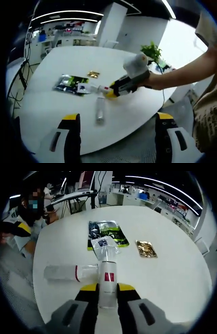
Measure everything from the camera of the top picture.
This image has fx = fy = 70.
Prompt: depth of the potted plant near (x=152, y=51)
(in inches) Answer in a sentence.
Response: In this image, the depth of the potted plant near (x=152, y=51) is roughly 35.3 inches.

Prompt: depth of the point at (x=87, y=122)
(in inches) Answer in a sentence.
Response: In this image, the depth of the point at (x=87, y=122) is roughly 7.3 inches.

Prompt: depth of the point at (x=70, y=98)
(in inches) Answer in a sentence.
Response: In this image, the depth of the point at (x=70, y=98) is roughly 9.0 inches.

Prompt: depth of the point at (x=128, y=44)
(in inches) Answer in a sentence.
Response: In this image, the depth of the point at (x=128, y=44) is roughly 113.6 inches.

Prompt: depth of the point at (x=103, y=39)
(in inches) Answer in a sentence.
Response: In this image, the depth of the point at (x=103, y=39) is roughly 92.8 inches.

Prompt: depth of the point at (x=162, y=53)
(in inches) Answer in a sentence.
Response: In this image, the depth of the point at (x=162, y=53) is roughly 74.9 inches.

